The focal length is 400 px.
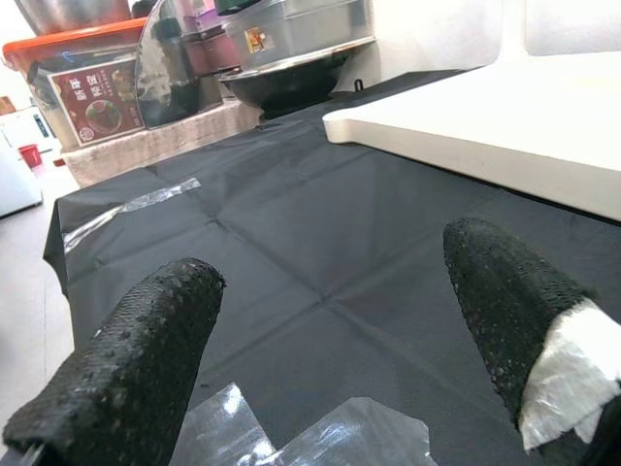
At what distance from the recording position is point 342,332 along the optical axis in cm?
21.5

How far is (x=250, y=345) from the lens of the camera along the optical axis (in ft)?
0.723

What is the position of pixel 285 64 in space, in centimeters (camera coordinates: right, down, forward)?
(-6.4, -37.4, 90.0)

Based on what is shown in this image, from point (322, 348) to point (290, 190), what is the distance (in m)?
0.238

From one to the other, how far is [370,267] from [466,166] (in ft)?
0.548

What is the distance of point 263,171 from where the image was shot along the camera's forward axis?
49.9 centimetres

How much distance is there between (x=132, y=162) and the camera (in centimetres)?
111.0

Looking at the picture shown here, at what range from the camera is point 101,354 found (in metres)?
0.063

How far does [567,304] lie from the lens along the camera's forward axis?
0.213 ft

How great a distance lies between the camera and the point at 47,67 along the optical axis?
1.000 m

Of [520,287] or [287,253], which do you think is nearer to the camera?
[520,287]

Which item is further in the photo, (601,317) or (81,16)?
(81,16)

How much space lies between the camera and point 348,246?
29.5cm

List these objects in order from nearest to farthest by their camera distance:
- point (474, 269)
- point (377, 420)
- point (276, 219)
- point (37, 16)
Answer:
point (474, 269), point (377, 420), point (276, 219), point (37, 16)

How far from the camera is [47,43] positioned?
38.77 inches

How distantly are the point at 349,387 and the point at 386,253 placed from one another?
11.4 centimetres

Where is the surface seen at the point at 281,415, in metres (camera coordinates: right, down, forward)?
(-0.014, 0.083, 0.176)

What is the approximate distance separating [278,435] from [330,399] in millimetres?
27

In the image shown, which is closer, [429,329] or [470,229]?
[470,229]

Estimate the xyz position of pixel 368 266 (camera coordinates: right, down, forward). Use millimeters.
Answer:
(36, 25, 265)

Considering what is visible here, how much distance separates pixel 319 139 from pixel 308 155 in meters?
0.072

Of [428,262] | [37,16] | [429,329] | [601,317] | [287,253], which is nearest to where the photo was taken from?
[601,317]

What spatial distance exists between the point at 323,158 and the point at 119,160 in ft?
2.688
